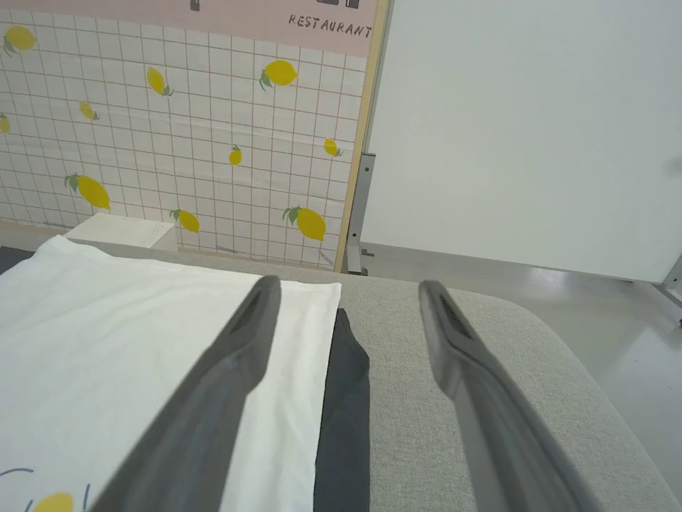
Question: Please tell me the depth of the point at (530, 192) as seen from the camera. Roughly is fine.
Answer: ~107cm

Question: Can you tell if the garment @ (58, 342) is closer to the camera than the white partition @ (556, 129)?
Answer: yes

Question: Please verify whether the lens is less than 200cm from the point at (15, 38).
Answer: yes

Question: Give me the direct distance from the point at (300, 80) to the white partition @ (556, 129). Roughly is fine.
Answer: ~72cm

